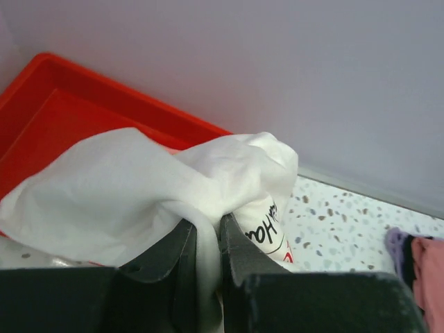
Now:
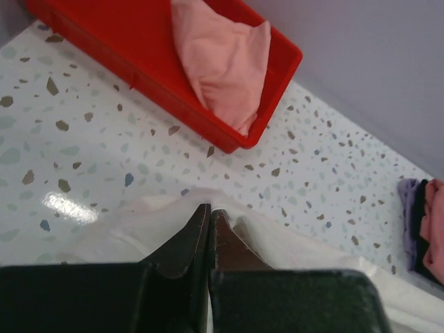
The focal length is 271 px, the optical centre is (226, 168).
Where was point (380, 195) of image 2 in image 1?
[369, 259]
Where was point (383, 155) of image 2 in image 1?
[365, 210]
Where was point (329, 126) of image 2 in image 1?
[307, 201]
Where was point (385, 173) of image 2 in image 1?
[370, 230]
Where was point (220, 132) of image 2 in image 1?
hidden
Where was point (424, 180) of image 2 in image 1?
[409, 236]
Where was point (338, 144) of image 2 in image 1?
[318, 219]
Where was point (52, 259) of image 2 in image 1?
out of view
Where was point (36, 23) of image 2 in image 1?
out of view
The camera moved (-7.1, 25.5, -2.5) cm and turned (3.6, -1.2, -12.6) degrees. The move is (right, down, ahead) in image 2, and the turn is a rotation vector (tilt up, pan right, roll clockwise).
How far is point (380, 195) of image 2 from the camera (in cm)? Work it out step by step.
Same point in image 1: (369, 259)
Lens distortion: small
Corrected for the turn = (369, 259) rotated by (-3.6, 1.2, 12.6) degrees = (354, 310)
Parallax in y = 310 - 195 = 115 px
Pixels from centre = 310 - 168 = 142 px
Depth = (focal length * move down - pixels from centre * move ahead) / parallax = (271 * 25.5 - 142 * (-2.5)) / 115 = (6910.5 - (-355)) / 115 = 7265.5 / 115 = 63.2 cm
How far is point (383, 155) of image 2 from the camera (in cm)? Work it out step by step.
Same point in image 1: (365, 210)
Lens distortion: small
Corrected for the turn = (365, 210) rotated by (-3.6, 1.2, 12.6) degrees = (360, 259)
Parallax in y = 259 - 155 = 104 px
Pixels from centre = 259 - 168 = 91 px
Depth = (focal length * move down - pixels from centre * move ahead) / parallax = (271 * 25.5 - 91 * (-2.5)) / 104 = (6910.5 - (-227.5)) / 104 = 7138 / 104 = 68.6 cm
